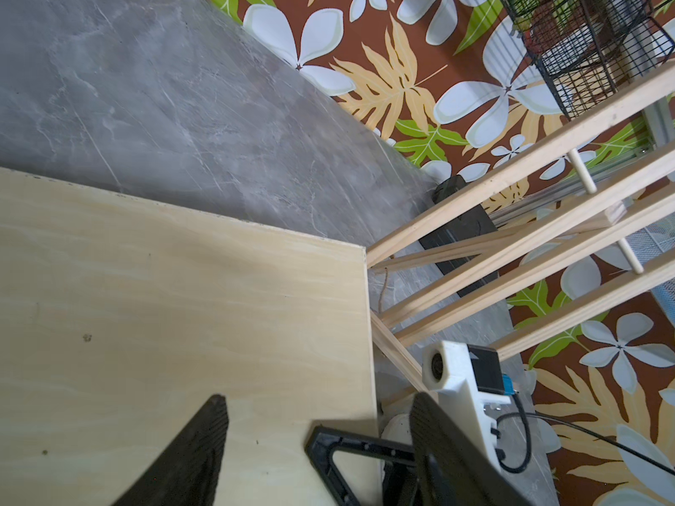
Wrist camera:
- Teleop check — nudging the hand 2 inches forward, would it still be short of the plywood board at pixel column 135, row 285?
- Yes.
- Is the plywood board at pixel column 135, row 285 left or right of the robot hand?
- Left.
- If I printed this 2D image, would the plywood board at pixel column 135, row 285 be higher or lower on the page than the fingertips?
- Higher.
